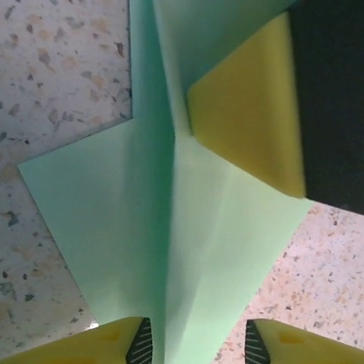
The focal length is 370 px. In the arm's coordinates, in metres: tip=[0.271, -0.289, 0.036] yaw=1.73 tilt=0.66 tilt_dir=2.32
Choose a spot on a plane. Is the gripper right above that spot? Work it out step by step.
Plane: at (118, 210)
Spot straight below the gripper: (153, 300)
Error right in the picture: about -0.011 m
Error up in the picture: about 0.029 m
Picture right, in the arm's axes = (cos(yaw), sin(yaw)) = (cos(1.73), sin(1.73)) = (-0.159, 0.987)
Picture up, in the arm's axes = (-sin(yaw), cos(yaw)) = (-0.987, -0.159)
Move = error right * picture right + error up * picture up = -0.011 * (-0.159, 0.987) + 0.029 * (-0.987, -0.159) = (-0.027, -0.015) m
New position = tip + move = (0.271, -0.289) + (-0.027, -0.015) = (0.244, -0.304) m
Distance to move = sqrt((-0.027)^2 + (-0.015)^2) = 0.031 m
Lined up (within 0.02 m)? 0.031 >= 0.02, so no
